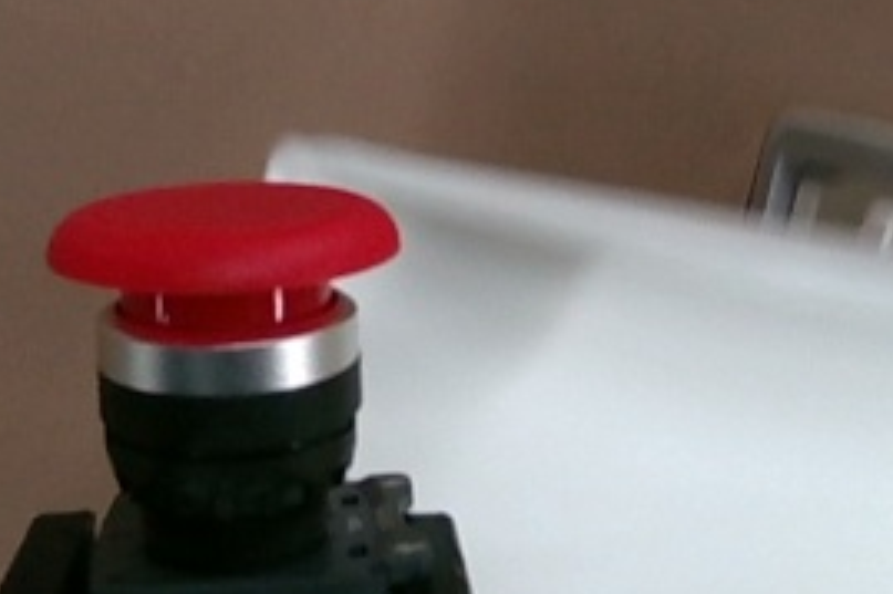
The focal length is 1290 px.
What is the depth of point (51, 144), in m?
0.369
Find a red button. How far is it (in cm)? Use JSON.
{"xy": [224, 240], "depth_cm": 13.8}
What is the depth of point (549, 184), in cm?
38.1
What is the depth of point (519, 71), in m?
0.378
